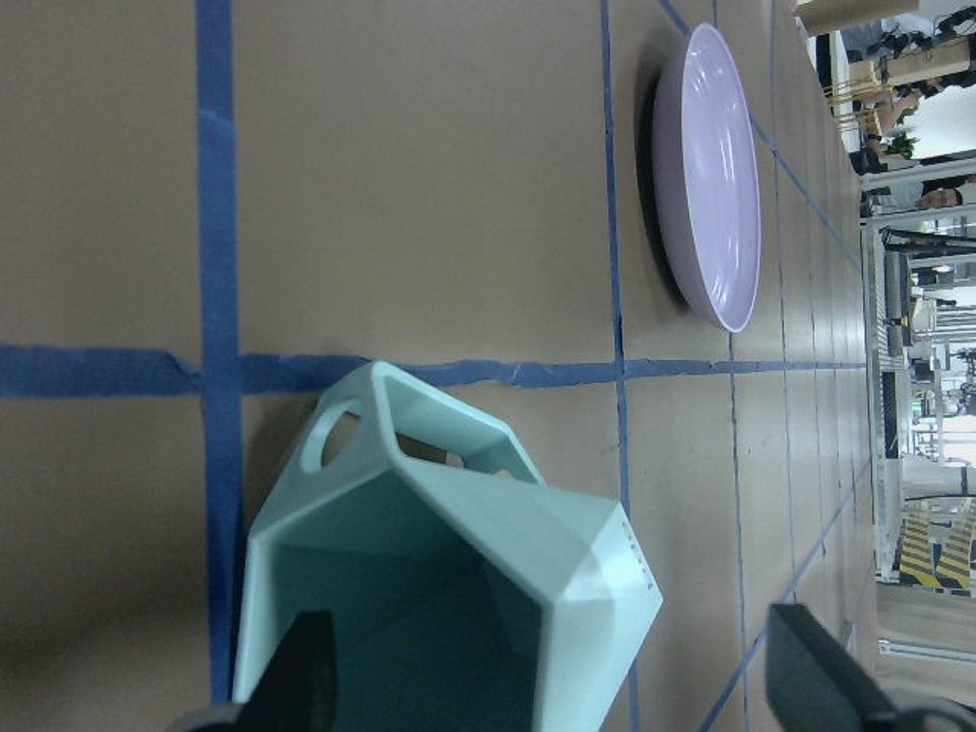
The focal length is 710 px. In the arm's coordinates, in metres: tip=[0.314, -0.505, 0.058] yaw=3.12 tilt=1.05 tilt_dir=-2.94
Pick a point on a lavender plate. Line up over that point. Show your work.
Lavender plate: pixel (706, 182)
Where the gripper would land: (547, 622)
Offset right in the image ≈ 0.361 m
Offset up in the image ≈ 0.215 m
Image right, in the arm's axes = (cos(yaw), sin(yaw)) = (cos(3.12), sin(3.12)) = (-1.000, 0.022)
Image up, in the arm's axes = (-sin(yaw), cos(yaw)) = (-0.022, -1.000)
Move = offset right · image right + offset up · image up = 0.361 · (-1.000, 0.022) + 0.215 · (-0.022, -1.000) = (-0.366, -0.207) m
New position = tip + move = (0.314, -0.505) + (-0.366, -0.207) = (-0.052, -0.712) m
Distance to move = √((-0.366)² + (-0.207)²) = 0.420 m
Lined up before the move (within 0.02 m)? 0.420 ≥ 0.02, so no
